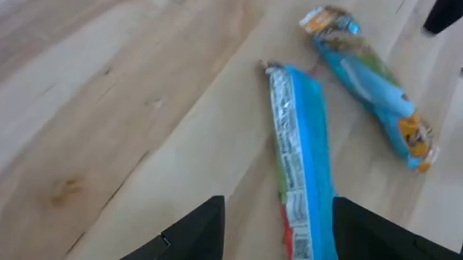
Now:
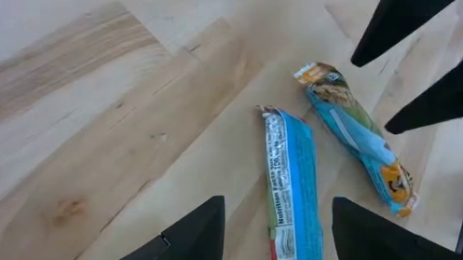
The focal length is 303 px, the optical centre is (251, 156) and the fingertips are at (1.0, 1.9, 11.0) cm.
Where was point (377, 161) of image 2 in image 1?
[394, 114]
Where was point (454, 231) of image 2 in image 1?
out of view
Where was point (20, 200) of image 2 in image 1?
[11, 184]
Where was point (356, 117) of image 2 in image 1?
[370, 66]
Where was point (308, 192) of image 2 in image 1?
[319, 153]
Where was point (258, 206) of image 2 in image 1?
[267, 170]
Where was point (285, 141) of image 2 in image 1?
[292, 98]
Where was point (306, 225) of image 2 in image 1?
[319, 187]
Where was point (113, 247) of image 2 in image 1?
[117, 225]
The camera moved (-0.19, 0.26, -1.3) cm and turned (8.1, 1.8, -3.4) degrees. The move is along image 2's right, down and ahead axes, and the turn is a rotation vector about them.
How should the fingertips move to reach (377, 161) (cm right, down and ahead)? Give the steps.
Match in image 1: (394, 114)
Lens distortion: small
Without the rotation = (394, 114) rotated by (-8.1, -1.8, 3.4) degrees = (382, 165)
Disparity in x = 382 − 377 = 5 px, too small to triangulate
Depth by eye ≈ 21.0 cm
Right of the camera = (x − centre x) × depth / focal length = (377 − 251) × 21.0 / 303 = 8.7 cm
Down from the camera = (y − centre y) × depth / focal length = (161 − 156) × 21.0 / 303 = 0.3 cm
From the fingertips = (right, down, depth) − fingertips = (8.7, 0.3, 21.0) − (1.0, 1.9, 11.0) = (7.7, -1.6, 10.0) cm
Between the fingers? no
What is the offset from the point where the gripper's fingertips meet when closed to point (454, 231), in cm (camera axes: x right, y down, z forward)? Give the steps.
Match in image 1: out of view, so can't triangulate
Depth by eye ≈ 26.9 cm
Right of the camera ≈ 18.3 cm
Down from the camera ≈ 6.8 cm
From the fingertips = (right, down, depth) − fingertips = (18.3, 6.8, 26.9) − (1.0, 1.9, 11.0) = (17.3, 4.9, 15.9) cm
Between the fingers? no
